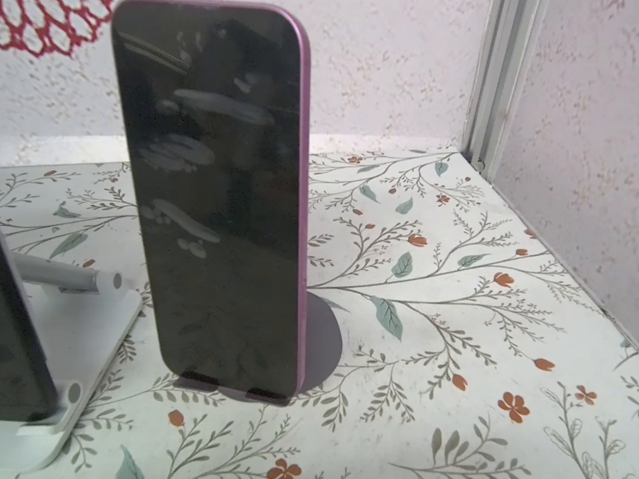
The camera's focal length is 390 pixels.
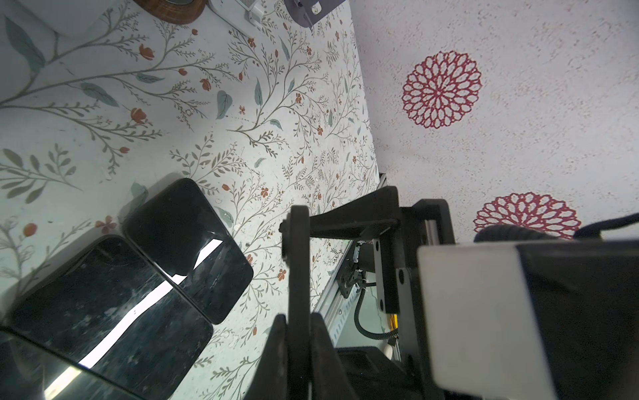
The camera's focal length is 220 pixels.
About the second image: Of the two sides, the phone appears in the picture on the left.
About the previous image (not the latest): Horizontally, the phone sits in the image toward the left.
